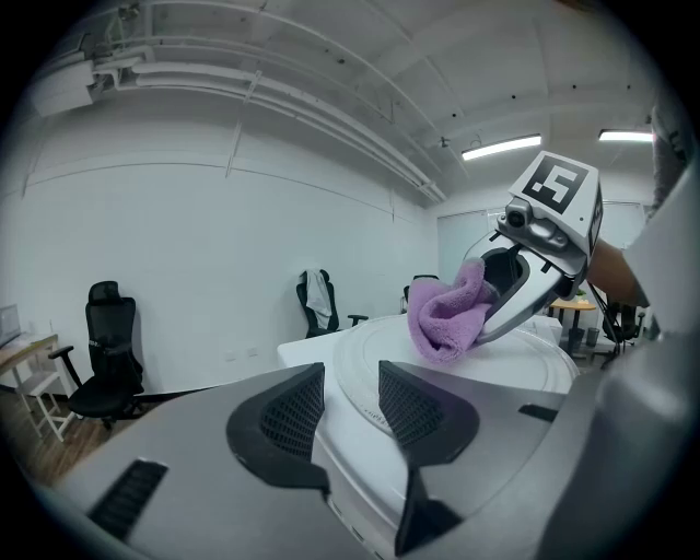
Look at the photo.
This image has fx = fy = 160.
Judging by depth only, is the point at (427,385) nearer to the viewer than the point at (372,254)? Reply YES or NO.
YES.
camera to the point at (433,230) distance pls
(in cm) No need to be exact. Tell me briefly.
Around 339 centimetres.
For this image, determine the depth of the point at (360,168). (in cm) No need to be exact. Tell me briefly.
Estimated at 223 centimetres.
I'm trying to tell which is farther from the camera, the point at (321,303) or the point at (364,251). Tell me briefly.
the point at (364,251)
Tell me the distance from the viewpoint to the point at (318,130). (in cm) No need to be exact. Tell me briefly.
Roughly 176 centimetres.
